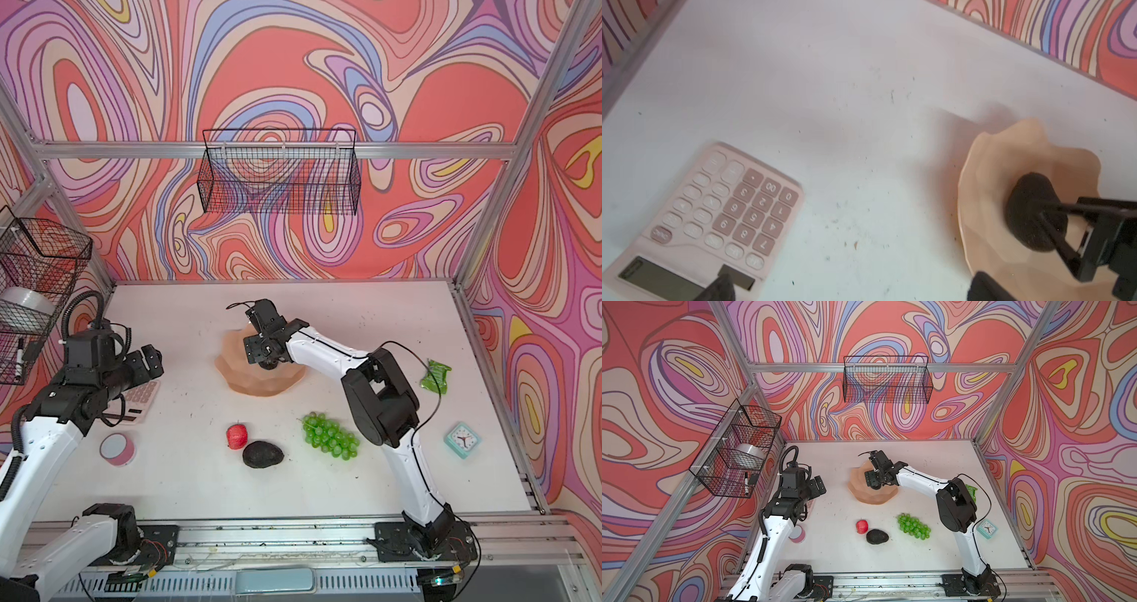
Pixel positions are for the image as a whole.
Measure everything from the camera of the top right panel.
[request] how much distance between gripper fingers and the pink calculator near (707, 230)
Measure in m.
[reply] About 0.205 meters.
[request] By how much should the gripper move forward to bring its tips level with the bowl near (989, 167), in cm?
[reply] About 23.1 centimeters.
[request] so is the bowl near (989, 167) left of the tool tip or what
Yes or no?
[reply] No.
